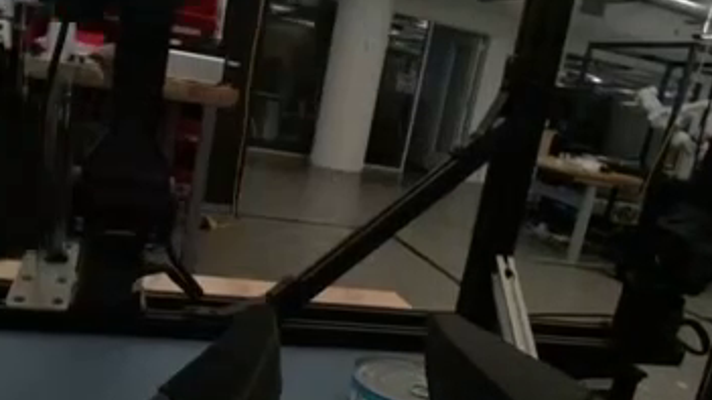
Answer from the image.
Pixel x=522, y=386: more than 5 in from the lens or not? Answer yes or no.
no
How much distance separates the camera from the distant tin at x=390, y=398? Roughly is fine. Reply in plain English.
Seen from the camera, the distant tin at x=390, y=398 lies at a depth of 47 cm.
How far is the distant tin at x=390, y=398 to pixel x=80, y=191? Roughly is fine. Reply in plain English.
Taking depth into account, the distant tin at x=390, y=398 and pixel x=80, y=191 are 29 cm apart.
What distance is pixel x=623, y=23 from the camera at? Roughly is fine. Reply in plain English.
From the viewpoint of this photo, pixel x=623, y=23 is 539 cm away.
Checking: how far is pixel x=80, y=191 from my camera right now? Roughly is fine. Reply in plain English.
Pixel x=80, y=191 appears at a camera distance of 52 cm.
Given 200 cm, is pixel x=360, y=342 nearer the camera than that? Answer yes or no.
yes
